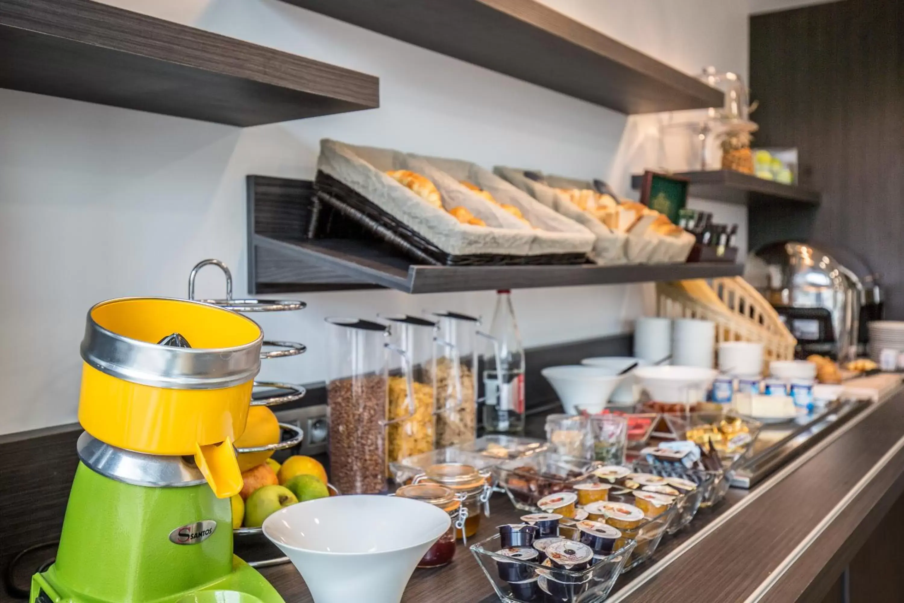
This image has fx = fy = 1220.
Which is nearer to us in this shot, the red jam jar at pixel (447,505) or the yellow juicer funnel? Use a full sentence. -> In the comparison between the red jam jar at pixel (447,505) and the yellow juicer funnel, the closer to the camera is the yellow juicer funnel.
Which one is less deep in the scene, the cereal dispenser at pixel (363,401) or the white ceramic bowl at pixel (582,386)? Use a full sentence. -> Between the cereal dispenser at pixel (363,401) and the white ceramic bowl at pixel (582,386), the one that comes first in depth is the cereal dispenser.
Camera distance of the orange fruit at pixel (258,437) in feet? Roughly is fine. Use a full sentence. -> Seen from the camera, the orange fruit at pixel (258,437) lies at a depth of 6ft.
How far off is the cereal dispenser at pixel (363,401) from the red jam jar at pixel (447,505) in feet? Roughly is fine. Reply in plain English. -> Straight-line distance, the red jam jar at pixel (447,505) to the cereal dispenser at pixel (363,401): 1ft.
what depth is the glass serving bowl at pixel (687,498) at
I need it in feet. Roughly is fine. Use a full sentence. -> The distance from the camera to the glass serving bowl at pixel (687,498) is 7ft.
